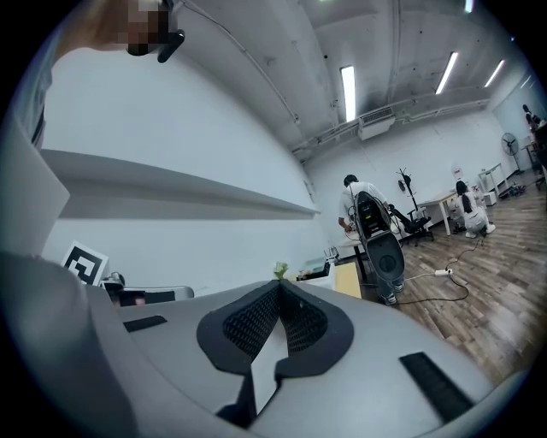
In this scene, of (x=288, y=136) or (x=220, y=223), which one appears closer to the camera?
(x=220, y=223)

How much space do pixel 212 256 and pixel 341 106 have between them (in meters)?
3.319

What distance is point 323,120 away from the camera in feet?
7.527

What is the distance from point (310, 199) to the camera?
8.652 feet

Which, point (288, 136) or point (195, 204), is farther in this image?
point (288, 136)

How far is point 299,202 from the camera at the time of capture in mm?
1784

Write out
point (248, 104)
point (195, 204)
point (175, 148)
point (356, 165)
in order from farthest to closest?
point (356, 165)
point (248, 104)
point (195, 204)
point (175, 148)

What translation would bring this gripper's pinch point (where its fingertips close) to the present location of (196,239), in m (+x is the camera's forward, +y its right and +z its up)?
(0.459, -0.393, -0.058)

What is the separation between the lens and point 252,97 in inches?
56.90

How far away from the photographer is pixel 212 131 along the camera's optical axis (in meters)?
0.695

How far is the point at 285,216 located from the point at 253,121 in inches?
51.71

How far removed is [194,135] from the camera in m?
0.551

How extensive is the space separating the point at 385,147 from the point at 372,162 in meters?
0.590

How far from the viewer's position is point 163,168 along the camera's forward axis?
1.240ft

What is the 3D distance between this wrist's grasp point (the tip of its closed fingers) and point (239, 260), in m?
0.726

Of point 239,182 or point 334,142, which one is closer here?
point 239,182

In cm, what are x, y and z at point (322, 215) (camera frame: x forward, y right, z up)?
(334.3, 118.9, 5.5)

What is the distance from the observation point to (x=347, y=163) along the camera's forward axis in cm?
304.0

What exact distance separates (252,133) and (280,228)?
108.3 cm

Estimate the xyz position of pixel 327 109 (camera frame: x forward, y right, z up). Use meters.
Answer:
(2.008, 0.975, 2.124)

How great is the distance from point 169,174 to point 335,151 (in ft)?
12.507

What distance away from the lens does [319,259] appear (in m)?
0.895

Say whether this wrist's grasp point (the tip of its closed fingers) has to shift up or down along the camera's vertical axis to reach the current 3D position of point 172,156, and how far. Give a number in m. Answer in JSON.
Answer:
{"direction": "up", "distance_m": 0.306}

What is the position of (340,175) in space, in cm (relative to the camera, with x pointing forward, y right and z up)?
(313.2, 164.6, 109.2)

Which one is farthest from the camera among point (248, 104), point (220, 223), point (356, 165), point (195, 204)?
point (356, 165)

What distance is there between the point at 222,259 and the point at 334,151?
3.765 meters

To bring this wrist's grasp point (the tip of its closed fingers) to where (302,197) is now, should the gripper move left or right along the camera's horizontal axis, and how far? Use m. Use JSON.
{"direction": "right", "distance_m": 0.394}
